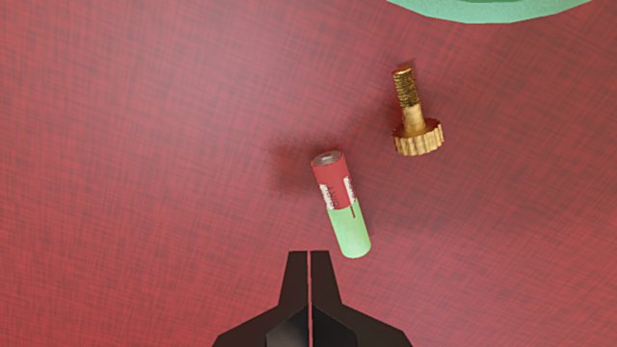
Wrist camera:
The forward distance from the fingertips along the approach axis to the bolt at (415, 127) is 5 cm.
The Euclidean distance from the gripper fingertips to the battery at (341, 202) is 5 cm.
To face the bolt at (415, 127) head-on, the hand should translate 4 cm right and 3 cm up.
